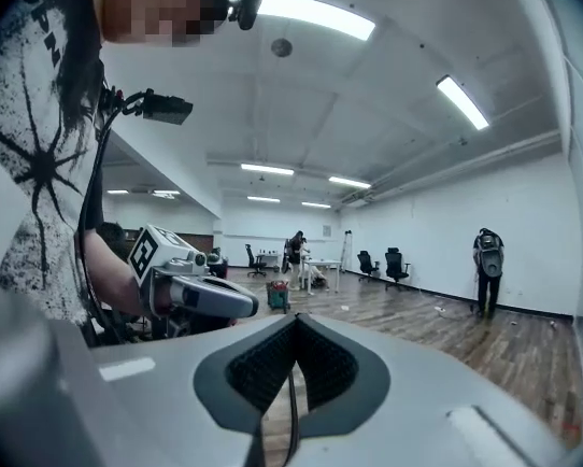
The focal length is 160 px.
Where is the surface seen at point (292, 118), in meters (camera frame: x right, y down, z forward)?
(-0.007, -2.411, 3.062)

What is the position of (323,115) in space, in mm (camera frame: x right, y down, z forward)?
(613, -2365, 2853)

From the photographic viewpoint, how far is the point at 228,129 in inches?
137.91

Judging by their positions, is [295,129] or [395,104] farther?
[295,129]

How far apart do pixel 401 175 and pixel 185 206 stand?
23.964 feet

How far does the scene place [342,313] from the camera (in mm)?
2598

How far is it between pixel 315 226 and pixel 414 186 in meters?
3.941

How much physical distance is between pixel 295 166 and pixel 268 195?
6.019ft

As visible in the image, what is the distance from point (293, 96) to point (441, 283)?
4917mm

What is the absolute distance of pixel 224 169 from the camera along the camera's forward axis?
206.94 inches

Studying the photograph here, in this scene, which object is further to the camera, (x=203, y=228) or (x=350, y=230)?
(x=350, y=230)

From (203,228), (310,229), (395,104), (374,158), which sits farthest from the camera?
(310,229)

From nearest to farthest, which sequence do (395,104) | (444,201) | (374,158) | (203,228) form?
1. (395,104)
2. (444,201)
3. (374,158)
4. (203,228)

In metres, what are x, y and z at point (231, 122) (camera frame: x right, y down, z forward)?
(-1.380, -2.549, 3.258)

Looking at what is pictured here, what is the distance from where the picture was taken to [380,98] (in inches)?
83.70

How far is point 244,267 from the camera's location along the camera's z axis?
6282mm

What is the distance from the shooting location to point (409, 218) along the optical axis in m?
3.978

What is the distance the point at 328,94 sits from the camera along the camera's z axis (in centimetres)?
232.9

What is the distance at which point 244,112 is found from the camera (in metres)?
2.965

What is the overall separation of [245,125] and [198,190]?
191.6 cm

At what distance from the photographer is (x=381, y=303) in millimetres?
3133

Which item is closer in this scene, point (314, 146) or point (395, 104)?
point (395, 104)

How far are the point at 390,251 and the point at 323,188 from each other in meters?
3.253
